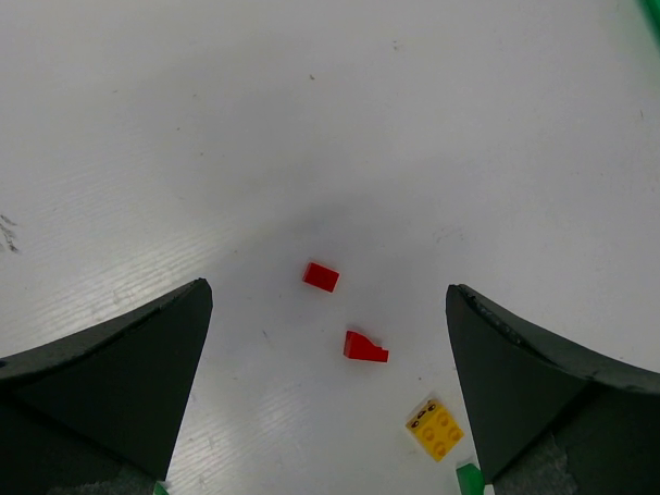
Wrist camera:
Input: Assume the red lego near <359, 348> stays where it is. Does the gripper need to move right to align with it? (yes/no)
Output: Yes.
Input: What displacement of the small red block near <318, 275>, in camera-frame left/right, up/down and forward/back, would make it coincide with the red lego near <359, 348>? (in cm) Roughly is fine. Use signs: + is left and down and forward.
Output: -3, 6, 0
